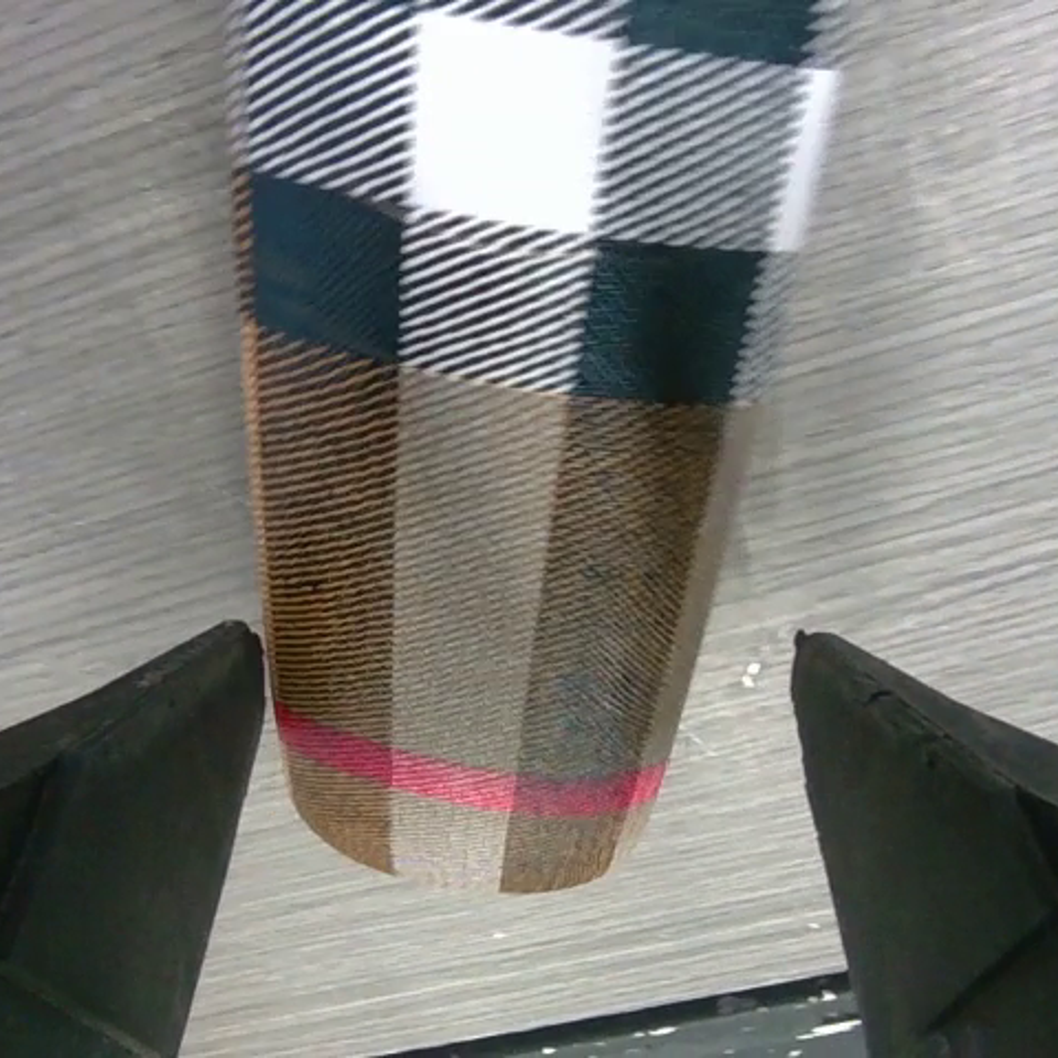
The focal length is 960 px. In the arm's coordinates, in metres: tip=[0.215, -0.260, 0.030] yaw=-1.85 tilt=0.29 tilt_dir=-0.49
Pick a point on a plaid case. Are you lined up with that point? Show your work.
Plaid case: at (530, 164)
Going straight down, the gripper lands at: (523, 649)
Error right in the image ~ 0.001 m
Error up in the image ~ 0.077 m
Image right, in the arm's axes = (cos(yaw), sin(yaw)) = (cos(-1.85), sin(-1.85)) = (-0.276, -0.961)
Image up, in the arm's axes = (-sin(yaw), cos(yaw)) = (0.961, -0.276)
Move = error right * image right + error up * image up = 0.001 * (-0.276, -0.961) + 0.077 * (0.961, -0.276) = (0.074, -0.022) m
Goal = tip + move = (0.215, -0.260) + (0.074, -0.022) = (0.289, -0.282) m
Distance to move = sqrt(0.074**2 + (-0.022)**2) = 0.077 m
Lined up (within 0.02 m)? 0.077 >= 0.02, so no
